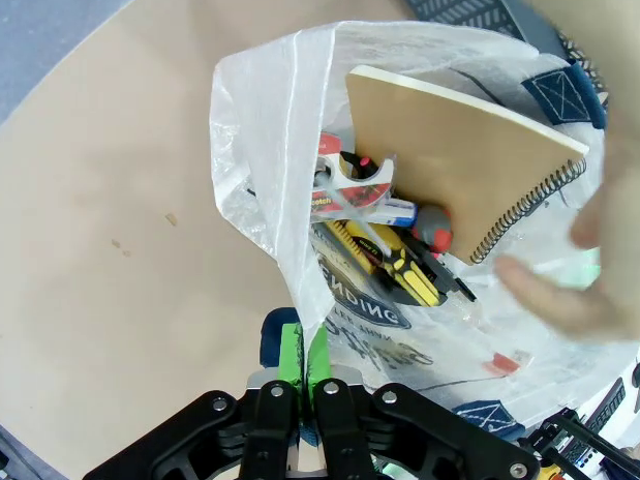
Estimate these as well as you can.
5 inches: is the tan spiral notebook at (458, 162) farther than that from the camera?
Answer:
Yes.
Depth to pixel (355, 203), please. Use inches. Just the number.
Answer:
11.4
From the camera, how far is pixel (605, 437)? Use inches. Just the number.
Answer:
34.9
